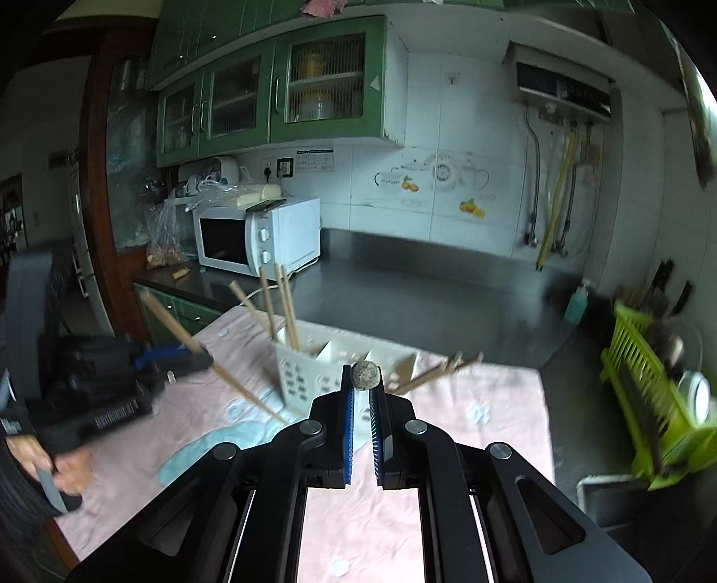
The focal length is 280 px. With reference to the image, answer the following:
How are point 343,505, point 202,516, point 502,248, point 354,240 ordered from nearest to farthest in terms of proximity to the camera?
point 202,516, point 343,505, point 502,248, point 354,240

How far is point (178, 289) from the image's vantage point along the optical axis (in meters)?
0.877

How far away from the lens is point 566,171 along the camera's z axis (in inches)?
25.89

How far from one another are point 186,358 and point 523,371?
0.619m

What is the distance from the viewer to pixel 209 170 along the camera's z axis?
102.5 centimetres

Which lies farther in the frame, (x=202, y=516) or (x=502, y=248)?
(x=502, y=248)

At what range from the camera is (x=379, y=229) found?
3.555 feet

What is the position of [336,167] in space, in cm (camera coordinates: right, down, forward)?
(-8.4, -56.0, 102.3)

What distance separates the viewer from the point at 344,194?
3.497 feet

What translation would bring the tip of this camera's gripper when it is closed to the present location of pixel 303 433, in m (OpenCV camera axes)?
(-0.017, 0.002, -0.054)

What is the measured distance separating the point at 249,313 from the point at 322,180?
66.5cm

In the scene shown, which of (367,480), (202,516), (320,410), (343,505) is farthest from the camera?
(367,480)

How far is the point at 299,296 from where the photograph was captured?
835mm

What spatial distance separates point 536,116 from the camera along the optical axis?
0.658 m

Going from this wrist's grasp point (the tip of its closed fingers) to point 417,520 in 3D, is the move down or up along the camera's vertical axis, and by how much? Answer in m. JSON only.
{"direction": "down", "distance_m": 0.240}

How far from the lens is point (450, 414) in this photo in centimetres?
43.7

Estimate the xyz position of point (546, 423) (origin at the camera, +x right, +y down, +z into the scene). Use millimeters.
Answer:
(359, 223, 397)

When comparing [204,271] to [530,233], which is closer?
[530,233]

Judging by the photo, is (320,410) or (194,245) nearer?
(320,410)

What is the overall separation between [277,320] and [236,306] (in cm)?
15.4

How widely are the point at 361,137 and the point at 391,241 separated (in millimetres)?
464

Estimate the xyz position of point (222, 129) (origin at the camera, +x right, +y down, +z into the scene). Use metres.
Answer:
(-0.504, -0.653, 0.783)

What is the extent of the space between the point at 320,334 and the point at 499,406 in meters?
0.355

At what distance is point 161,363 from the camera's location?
0.477ft

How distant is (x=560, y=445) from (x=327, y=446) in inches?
20.65

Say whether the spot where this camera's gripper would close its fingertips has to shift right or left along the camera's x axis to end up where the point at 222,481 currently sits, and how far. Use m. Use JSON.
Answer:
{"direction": "left", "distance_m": 0.035}

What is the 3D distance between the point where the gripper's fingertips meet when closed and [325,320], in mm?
600
